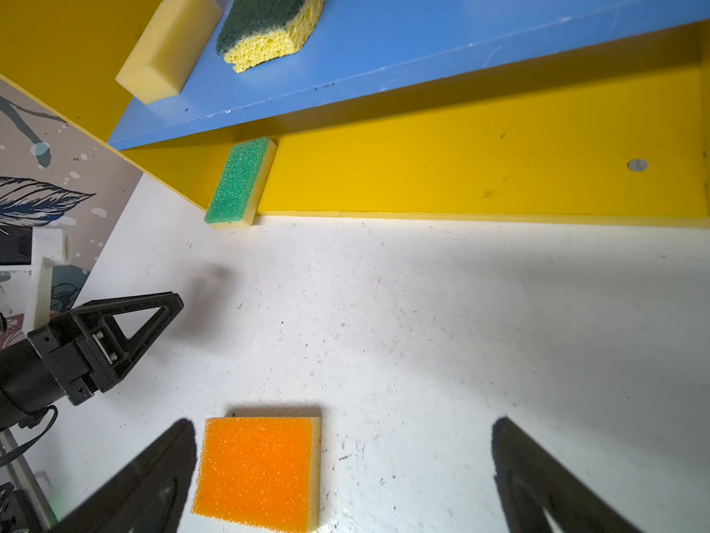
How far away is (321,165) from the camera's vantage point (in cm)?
34.5

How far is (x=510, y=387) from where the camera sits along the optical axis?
200mm

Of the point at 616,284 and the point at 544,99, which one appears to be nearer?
the point at 616,284

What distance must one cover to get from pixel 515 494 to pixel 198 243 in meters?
0.443

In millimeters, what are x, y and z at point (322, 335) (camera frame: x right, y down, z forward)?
(-30, 59, 277)

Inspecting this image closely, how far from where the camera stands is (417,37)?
143 mm

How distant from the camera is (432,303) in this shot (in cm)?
24.2

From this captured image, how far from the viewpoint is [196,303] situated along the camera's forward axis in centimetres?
37.7

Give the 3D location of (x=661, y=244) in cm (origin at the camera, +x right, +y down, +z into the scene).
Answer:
(19.0, -1.3, 19.2)

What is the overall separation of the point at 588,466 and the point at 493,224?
0.153m

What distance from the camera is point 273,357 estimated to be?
293 mm

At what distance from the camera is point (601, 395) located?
7.09 inches

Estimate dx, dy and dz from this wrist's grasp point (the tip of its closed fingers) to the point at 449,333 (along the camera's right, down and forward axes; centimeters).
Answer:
(7.5, -0.2, 13.4)

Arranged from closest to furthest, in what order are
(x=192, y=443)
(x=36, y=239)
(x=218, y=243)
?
(x=192, y=443)
(x=36, y=239)
(x=218, y=243)

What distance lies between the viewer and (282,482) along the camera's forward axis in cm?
22.5

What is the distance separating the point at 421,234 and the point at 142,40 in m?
0.316

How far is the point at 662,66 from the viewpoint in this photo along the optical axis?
8.50 inches

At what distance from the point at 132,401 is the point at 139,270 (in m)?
0.199

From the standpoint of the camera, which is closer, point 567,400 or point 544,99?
point 567,400

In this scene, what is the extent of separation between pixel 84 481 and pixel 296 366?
32.1 cm

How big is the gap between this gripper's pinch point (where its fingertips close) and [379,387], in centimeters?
15.0

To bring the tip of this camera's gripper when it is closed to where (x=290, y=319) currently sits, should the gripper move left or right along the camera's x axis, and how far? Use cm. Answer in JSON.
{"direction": "left", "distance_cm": 6.1}

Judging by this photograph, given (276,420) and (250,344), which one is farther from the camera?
(250,344)

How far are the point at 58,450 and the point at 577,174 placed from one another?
2.170ft

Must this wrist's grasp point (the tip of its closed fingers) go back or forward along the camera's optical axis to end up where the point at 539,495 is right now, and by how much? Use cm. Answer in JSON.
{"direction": "back", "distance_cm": 2.1}

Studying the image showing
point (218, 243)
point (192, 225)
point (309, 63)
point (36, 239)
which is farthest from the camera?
point (192, 225)

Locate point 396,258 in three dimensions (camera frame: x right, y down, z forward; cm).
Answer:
(3.7, -0.7, 27.1)
